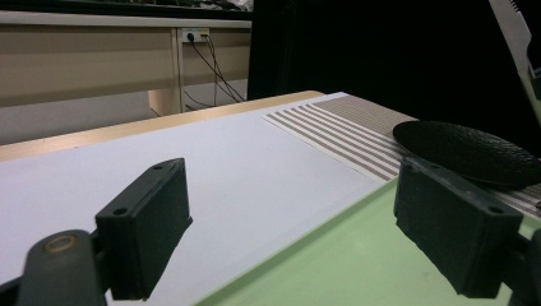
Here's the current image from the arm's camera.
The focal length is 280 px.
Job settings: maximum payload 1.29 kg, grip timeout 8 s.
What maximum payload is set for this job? 1.29 kg
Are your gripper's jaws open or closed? Your gripper's jaws are open, with a wide gap between them.
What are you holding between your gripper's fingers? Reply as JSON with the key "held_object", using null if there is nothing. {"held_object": null}
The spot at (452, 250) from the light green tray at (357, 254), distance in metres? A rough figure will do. 0.19
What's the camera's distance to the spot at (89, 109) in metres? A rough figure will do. 2.16
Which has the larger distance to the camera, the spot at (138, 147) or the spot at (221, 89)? spot at (221, 89)
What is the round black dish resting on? It is resting on the striped sheet or mat.
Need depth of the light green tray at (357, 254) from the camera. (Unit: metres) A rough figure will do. 0.26
